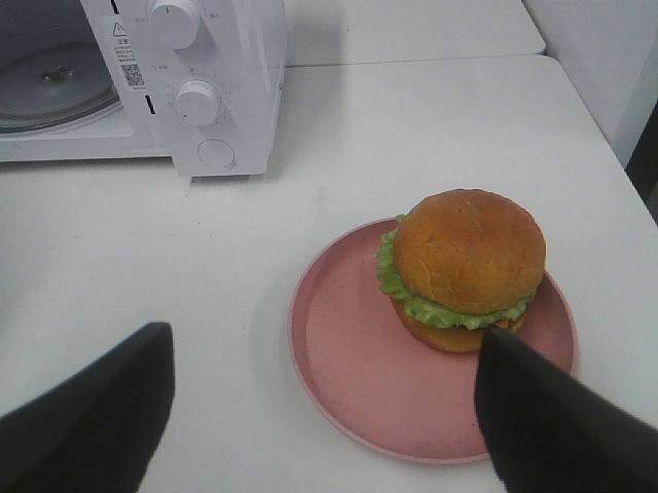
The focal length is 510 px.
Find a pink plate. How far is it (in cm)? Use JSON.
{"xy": [398, 394], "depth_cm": 36.6}
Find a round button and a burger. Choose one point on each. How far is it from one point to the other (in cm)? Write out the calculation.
Round button: pixel (175, 20), depth ≈ 39.0 cm
Burger: pixel (460, 262), depth ≈ 33.5 cm
Difference in the image plane ≈ 26.9 cm
Depth difference = 39.0 − 33.5 = 5.5 cm
Distance = √(difference in the image plane² + depth difference²) = √(26.9² + 5.5²) = 27.5 cm
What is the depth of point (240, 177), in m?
0.55
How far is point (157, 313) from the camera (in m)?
0.43
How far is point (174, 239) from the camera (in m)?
0.49
